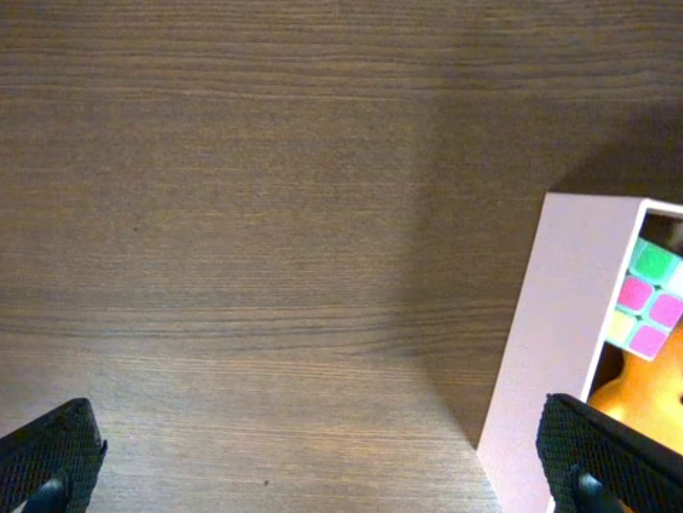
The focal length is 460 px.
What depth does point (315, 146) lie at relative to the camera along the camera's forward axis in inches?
11.79

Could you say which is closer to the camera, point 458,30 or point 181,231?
point 458,30

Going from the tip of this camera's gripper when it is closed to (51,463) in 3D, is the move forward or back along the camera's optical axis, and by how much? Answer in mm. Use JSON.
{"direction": "back", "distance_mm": 18}

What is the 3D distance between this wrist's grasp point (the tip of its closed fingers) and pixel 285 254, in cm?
22.2

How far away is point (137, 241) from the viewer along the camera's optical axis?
0.312 metres

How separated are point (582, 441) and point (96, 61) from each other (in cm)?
33.4

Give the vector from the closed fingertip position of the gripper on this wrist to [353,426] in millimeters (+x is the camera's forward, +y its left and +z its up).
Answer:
(234, -13, -87)

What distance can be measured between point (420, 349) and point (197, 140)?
0.674 feet

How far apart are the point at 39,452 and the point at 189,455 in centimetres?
29.3

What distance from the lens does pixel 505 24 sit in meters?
0.285

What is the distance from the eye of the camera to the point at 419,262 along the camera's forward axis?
31.0cm

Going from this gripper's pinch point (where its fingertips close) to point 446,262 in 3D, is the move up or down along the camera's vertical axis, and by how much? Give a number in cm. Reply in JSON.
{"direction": "up", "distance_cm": 3.0}

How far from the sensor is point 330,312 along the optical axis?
31.7 cm

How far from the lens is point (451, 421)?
0.326m

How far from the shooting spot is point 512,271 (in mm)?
309

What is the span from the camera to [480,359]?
319 millimetres

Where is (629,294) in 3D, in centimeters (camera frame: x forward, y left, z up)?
(25.1, -15.4, -2.0)

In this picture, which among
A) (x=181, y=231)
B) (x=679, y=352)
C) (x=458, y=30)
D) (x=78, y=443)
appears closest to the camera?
(x=78, y=443)

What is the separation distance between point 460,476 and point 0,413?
1.129 ft

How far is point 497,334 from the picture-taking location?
0.315 meters

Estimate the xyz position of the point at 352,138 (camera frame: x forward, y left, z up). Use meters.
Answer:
(0.298, -0.007, 0.076)

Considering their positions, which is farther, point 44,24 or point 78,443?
point 44,24

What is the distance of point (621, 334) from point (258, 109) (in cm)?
25.1

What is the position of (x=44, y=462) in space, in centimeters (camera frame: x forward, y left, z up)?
(7.5, 5.0, -3.4)

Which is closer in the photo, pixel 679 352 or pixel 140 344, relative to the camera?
pixel 679 352

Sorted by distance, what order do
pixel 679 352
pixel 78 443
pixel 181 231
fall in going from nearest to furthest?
pixel 78 443 < pixel 679 352 < pixel 181 231

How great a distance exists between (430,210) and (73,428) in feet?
0.831
